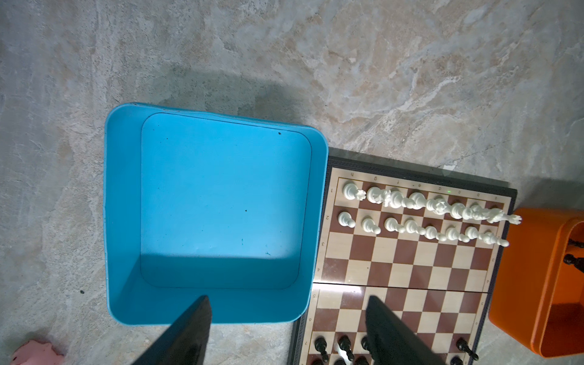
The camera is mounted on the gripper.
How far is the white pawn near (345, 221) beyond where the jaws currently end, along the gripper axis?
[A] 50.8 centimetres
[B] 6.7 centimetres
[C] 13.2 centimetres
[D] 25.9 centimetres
[C] 13.2 centimetres
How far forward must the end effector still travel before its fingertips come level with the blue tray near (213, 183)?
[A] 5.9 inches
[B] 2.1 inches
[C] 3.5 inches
[A] 5.9 inches
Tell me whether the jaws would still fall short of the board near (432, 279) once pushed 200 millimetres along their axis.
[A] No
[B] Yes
[A] No
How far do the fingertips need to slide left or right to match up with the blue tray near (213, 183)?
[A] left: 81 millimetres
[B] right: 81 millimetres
[A] left: 81 millimetres
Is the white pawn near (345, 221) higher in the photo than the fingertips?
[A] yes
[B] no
[A] yes
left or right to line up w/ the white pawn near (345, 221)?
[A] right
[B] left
[A] right
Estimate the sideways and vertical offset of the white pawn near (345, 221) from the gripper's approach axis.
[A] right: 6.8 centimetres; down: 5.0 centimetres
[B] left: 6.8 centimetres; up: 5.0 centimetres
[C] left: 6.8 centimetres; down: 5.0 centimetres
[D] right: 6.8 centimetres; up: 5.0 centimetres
[A] right: 6.8 centimetres; down: 5.0 centimetres
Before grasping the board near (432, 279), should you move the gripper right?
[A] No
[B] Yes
[B] Yes
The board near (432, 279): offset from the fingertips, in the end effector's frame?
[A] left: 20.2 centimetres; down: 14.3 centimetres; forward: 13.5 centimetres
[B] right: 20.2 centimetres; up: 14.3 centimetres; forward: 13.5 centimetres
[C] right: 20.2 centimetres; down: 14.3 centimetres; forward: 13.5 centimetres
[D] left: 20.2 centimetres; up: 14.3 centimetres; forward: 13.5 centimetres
[C] right: 20.2 centimetres; down: 14.3 centimetres; forward: 13.5 centimetres
